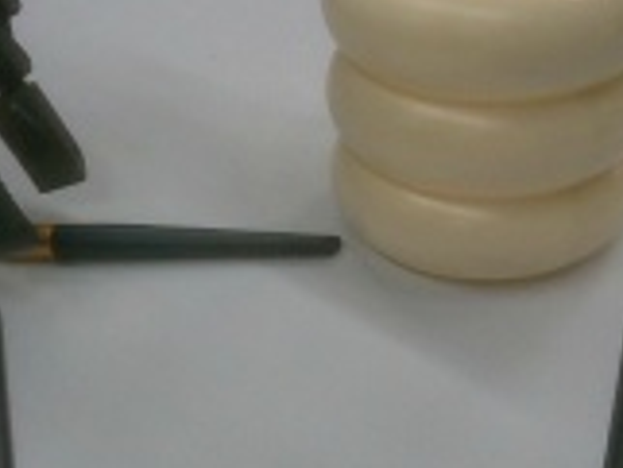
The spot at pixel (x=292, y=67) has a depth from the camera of 41.3 centimetres.
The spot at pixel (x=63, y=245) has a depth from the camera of 29.9 centimetres.
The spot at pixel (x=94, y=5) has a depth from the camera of 48.8 centimetres.
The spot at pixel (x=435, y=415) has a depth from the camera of 23.9 centimetres.
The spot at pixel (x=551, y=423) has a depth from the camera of 23.6 centimetres.
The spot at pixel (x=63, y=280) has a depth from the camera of 29.5 centimetres.
